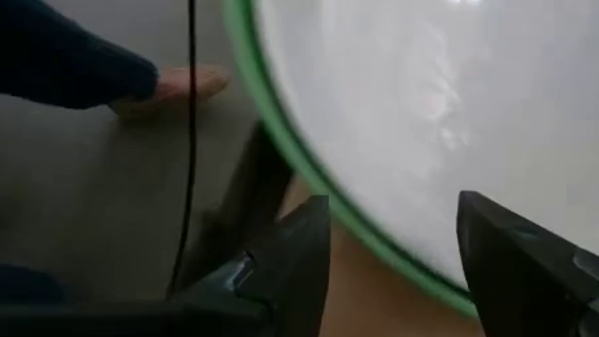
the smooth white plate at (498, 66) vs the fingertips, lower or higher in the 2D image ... higher
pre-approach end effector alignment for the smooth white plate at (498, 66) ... right by 51mm, up by 24mm
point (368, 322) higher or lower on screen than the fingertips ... lower
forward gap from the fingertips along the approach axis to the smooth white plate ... 85mm
